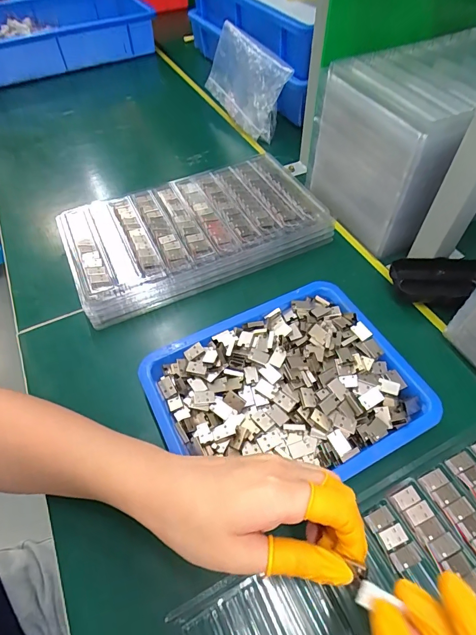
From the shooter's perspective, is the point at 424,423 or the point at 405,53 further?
the point at 405,53

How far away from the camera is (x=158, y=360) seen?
0.344 m

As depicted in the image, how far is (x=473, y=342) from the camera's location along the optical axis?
0.347 m

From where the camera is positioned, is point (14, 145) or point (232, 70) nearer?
point (232, 70)

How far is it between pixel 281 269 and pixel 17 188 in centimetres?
64.1

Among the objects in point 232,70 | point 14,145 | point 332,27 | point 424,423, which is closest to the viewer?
point 424,423

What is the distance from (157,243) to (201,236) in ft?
0.166

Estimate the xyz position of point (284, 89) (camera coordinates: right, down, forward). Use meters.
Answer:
(0.068, -0.335, 0.550)

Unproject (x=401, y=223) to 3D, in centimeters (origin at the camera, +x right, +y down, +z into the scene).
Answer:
(17.7, -10.2, 40.4)

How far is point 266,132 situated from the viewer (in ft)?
1.971

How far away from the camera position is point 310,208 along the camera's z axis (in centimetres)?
44.8

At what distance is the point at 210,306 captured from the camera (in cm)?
43.5

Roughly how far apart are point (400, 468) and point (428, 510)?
0.035m

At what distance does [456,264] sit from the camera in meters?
0.411

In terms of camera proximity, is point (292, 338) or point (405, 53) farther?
point (405, 53)

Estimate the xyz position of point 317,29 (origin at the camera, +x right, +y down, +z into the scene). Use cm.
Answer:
(9.0, -32.7, 42.5)

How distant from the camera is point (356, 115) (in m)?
0.487

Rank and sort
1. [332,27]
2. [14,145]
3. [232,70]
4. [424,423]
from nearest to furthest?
[424,423], [332,27], [232,70], [14,145]

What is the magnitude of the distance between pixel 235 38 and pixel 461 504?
0.652 meters

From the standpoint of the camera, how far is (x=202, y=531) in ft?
0.685

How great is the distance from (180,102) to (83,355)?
561 mm

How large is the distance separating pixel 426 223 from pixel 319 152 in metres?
0.179

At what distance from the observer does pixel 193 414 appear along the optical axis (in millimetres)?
323
